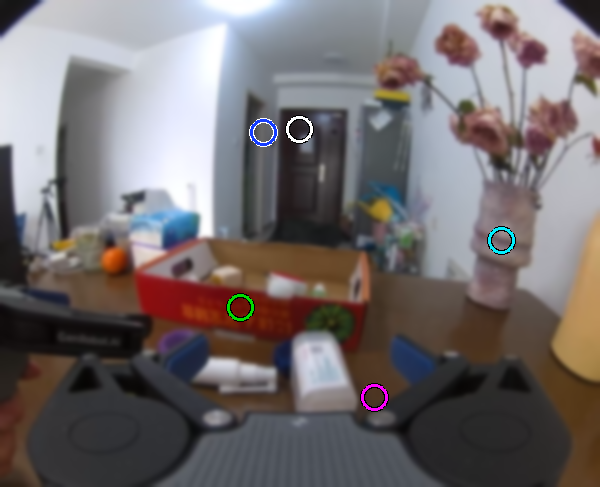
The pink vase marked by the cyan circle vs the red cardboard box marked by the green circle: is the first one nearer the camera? no
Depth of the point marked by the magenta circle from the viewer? 252 mm
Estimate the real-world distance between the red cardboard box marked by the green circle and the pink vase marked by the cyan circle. 445 mm
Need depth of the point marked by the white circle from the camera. 4302 mm
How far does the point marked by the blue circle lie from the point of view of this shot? 3794 mm
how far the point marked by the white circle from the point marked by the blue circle 801 mm
